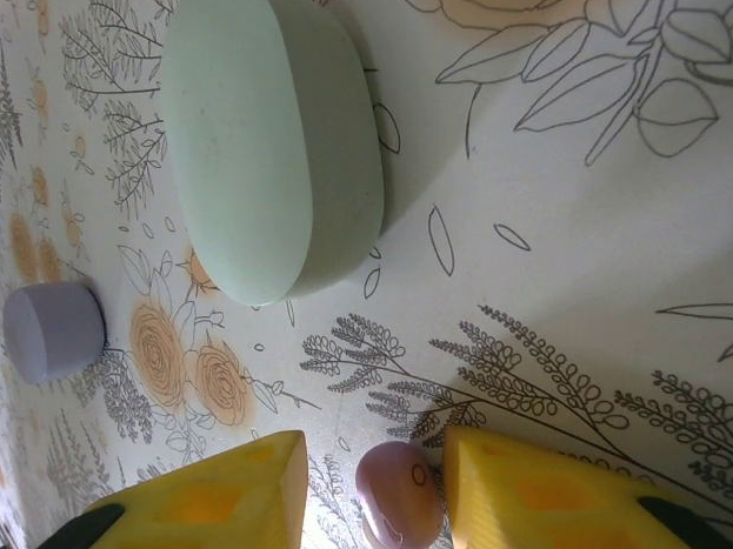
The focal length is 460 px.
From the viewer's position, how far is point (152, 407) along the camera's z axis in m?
0.18

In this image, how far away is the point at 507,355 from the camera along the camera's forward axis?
82 millimetres

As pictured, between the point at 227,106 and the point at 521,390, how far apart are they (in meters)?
0.07

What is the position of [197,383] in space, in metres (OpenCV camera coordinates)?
(-0.057, 0.037, 0.156)

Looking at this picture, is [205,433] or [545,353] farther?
[205,433]

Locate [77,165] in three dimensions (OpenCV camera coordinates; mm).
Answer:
(-119, -45, 188)

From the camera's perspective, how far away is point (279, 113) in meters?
0.07

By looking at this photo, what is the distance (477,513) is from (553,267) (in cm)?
4.0

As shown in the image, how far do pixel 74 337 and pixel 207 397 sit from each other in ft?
0.25

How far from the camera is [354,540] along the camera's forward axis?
118 millimetres

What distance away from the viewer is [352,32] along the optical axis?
0.09 meters

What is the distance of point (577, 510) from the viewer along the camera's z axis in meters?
0.06

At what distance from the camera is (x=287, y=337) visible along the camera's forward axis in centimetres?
12.1

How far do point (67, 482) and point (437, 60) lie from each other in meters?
0.33

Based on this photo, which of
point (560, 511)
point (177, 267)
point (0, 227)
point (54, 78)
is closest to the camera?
point (560, 511)

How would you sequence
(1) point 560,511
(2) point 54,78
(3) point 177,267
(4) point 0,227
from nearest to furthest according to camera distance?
(1) point 560,511 → (3) point 177,267 → (2) point 54,78 → (4) point 0,227

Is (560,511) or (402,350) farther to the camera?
(402,350)

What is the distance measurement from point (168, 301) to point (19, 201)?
15.3 centimetres

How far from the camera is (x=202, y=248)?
0.10 metres

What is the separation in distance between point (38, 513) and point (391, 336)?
399 millimetres

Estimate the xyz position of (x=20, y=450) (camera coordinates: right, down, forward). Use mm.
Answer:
(-266, 136, 352)

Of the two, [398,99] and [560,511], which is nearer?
[560,511]

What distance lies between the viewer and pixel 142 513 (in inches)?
2.44
